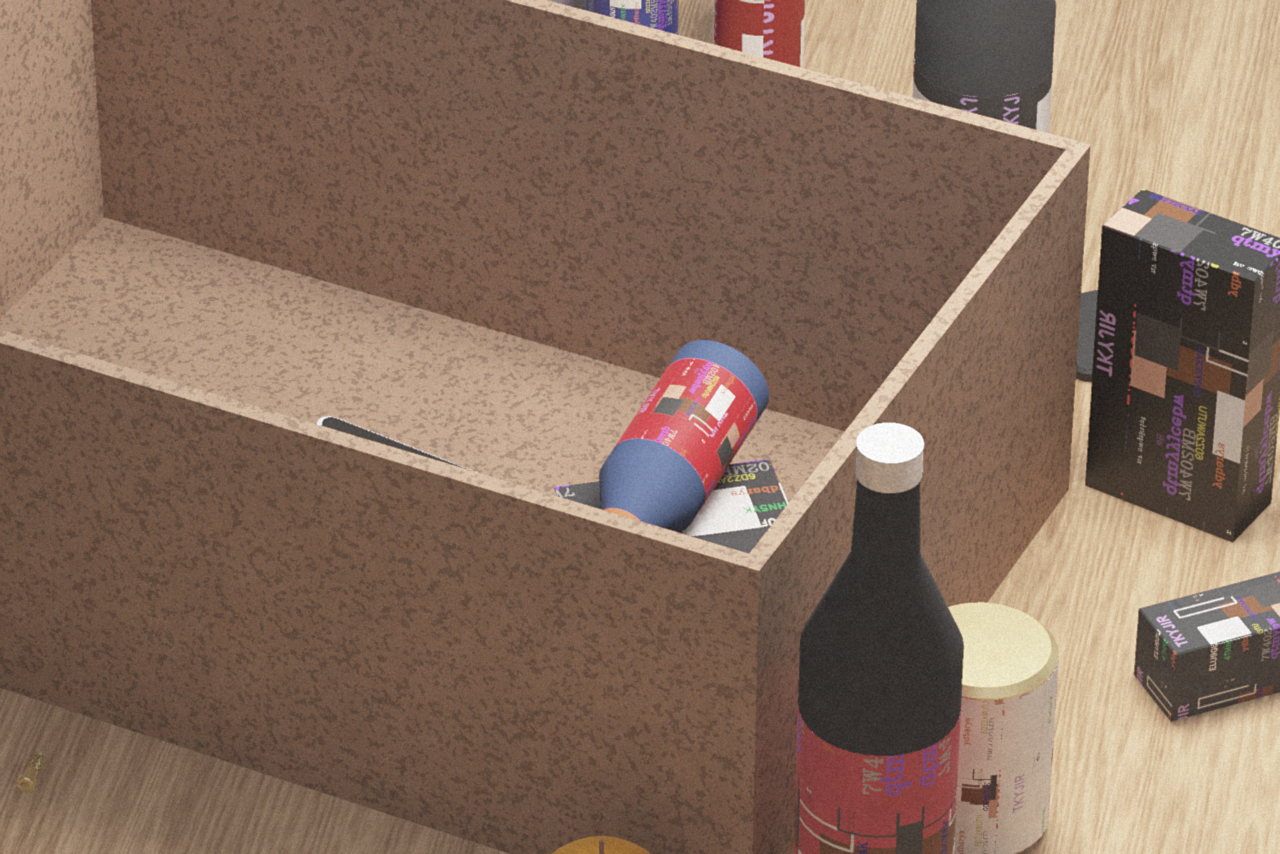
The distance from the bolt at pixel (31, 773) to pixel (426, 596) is 0.8 ft.
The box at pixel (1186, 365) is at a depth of 9.6 ft.
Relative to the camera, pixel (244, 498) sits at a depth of 8.9 ft.
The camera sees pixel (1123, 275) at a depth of 9.6 ft.
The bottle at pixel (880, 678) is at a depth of 8.5 ft.
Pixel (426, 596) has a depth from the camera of 8.9 ft.
